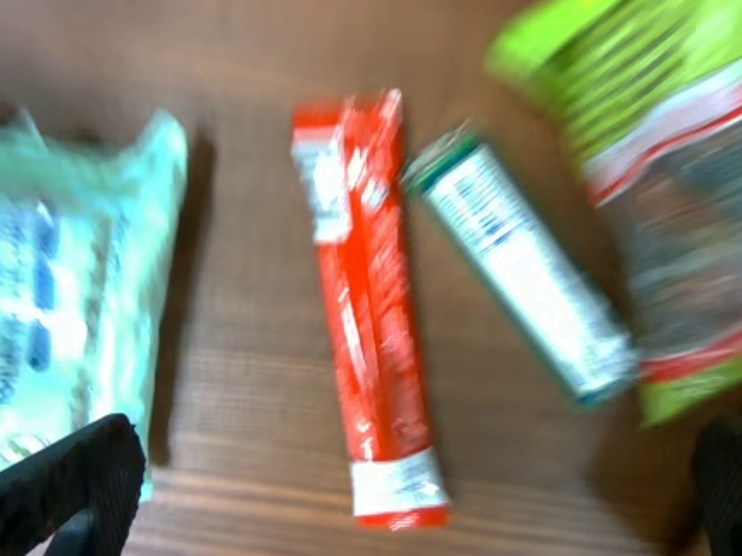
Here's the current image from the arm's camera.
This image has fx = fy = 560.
How far are the gripper fingertips from the thin teal packet at pixel (28, 219)? Round it.
12 cm
